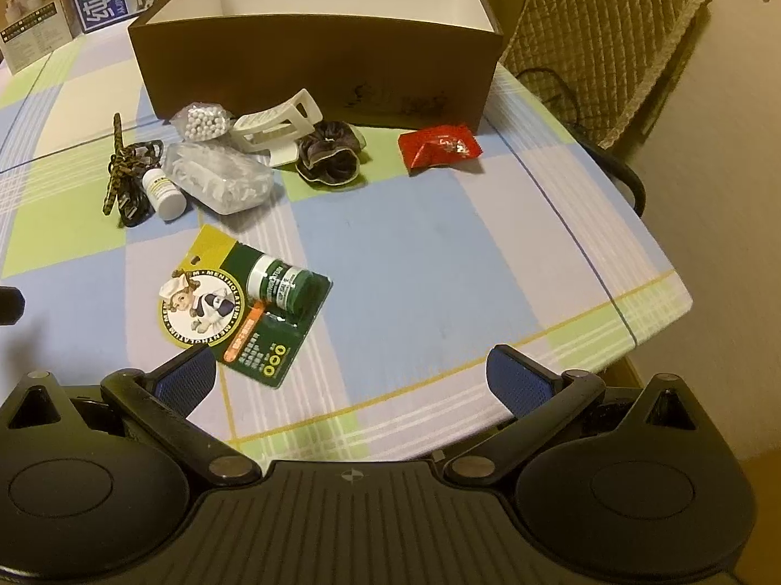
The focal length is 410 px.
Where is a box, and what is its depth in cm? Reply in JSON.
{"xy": [391, 37], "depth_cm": 31.1}
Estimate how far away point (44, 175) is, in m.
0.366
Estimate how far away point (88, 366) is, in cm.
25.1
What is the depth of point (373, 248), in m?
0.315
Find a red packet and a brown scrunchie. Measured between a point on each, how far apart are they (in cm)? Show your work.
Red packet: at (440, 144), depth ≈ 34.6 cm
Brown scrunchie: at (329, 151), depth ≈ 32.0 cm
Gap in the image plane ≈ 9.5 cm
Depth gap = 34.6 - 32.0 = 2.6 cm
Distance = √(gap in the image plane² + depth gap²) = √(9.5² + 2.6²) = 9.8 cm
